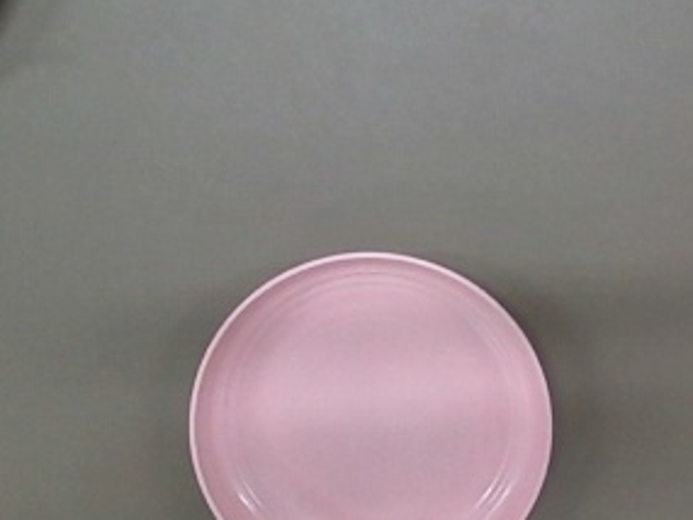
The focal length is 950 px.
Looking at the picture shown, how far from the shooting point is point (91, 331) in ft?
1.813

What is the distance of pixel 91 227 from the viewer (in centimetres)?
54.4

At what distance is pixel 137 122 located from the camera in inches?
20.97

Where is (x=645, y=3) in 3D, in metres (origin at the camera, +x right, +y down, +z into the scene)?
(0.164, -0.141, 0.496)

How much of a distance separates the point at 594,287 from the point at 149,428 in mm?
265

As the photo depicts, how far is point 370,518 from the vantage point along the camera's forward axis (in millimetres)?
549

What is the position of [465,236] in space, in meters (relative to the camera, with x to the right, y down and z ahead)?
(0.067, -0.013, 0.525)

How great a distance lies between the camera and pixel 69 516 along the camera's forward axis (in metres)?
0.570

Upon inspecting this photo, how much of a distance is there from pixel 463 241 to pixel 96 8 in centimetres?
23.5

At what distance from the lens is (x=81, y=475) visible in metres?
0.566

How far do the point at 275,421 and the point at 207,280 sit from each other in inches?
3.48

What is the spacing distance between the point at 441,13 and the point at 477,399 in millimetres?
215

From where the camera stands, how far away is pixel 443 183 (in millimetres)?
522

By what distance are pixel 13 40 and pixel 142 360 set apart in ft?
0.618

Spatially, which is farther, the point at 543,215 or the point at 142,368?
the point at 142,368

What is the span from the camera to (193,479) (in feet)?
1.842

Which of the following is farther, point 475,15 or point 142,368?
point 142,368

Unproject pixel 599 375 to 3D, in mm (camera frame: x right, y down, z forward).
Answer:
(145, 66, 530)

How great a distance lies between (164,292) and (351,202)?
0.116 m

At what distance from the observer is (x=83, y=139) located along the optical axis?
1.761 ft
